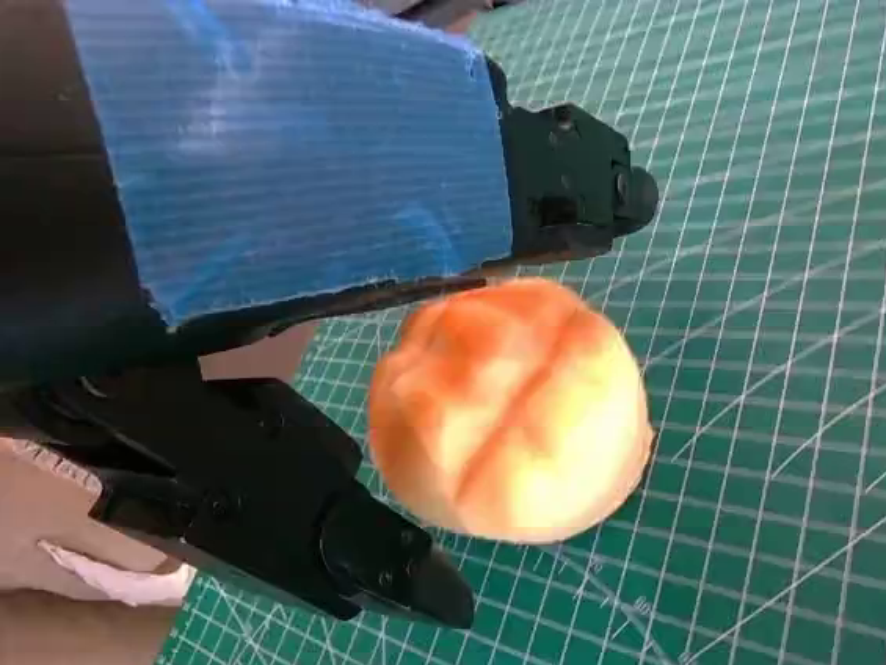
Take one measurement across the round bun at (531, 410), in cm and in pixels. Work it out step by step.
Actual size ≈ 7.2 cm
Opposite edges: (370, 439), (643, 390)
Size in pixels = √((643 - 370)² + (439 - 390)²) = 277 px
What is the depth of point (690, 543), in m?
0.151
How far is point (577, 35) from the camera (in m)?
0.280
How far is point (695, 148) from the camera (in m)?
0.212
